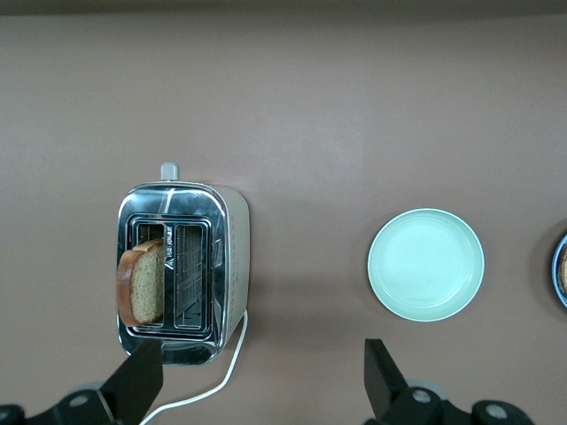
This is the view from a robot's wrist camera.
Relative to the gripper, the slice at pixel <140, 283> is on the left.
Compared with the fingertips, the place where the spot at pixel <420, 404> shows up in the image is lower.
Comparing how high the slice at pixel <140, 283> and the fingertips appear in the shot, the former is higher.
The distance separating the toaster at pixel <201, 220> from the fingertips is 31 centimetres.
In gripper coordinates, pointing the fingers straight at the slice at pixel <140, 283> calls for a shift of 17 centimetres left and 5 centimetres down.
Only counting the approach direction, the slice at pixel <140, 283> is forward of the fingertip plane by 26 centimetres.
